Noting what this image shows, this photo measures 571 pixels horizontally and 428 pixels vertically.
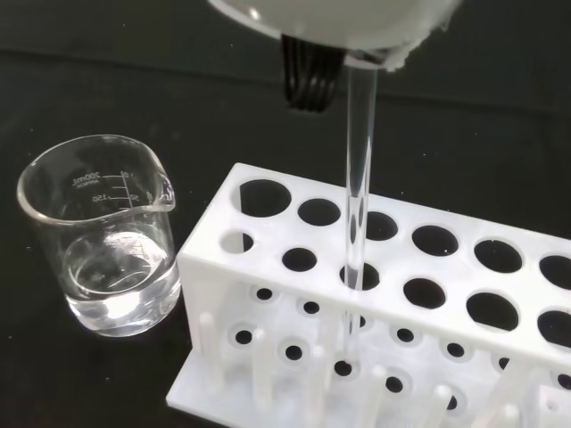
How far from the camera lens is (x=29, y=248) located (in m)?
0.369

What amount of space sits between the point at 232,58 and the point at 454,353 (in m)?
0.363

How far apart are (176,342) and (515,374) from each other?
0.603 ft

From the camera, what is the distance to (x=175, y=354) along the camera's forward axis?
1.032ft

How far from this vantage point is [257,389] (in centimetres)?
27.6

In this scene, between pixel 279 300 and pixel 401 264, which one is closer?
pixel 401 264

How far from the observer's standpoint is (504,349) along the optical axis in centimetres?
22.1

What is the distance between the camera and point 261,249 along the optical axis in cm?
25.7

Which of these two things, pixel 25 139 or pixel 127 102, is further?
pixel 127 102

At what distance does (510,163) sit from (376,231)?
215 millimetres

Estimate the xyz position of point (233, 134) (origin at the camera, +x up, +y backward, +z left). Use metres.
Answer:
(0.068, -0.461, 0.046)

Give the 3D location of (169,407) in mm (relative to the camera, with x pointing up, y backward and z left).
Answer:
(-103, -293, 63)

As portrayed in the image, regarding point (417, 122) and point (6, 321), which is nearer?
point (6, 321)

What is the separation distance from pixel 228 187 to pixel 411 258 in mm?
100

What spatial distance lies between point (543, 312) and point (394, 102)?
0.300 meters

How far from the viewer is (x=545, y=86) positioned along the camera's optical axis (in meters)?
0.520

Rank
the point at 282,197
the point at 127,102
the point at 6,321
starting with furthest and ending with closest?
1. the point at 127,102
2. the point at 6,321
3. the point at 282,197

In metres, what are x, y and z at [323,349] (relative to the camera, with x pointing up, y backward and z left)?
(-0.063, -0.253, -0.016)

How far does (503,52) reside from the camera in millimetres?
563

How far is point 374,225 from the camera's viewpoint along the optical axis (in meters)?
0.281

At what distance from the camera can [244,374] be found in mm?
303

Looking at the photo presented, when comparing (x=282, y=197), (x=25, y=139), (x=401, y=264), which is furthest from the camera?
(x=25, y=139)
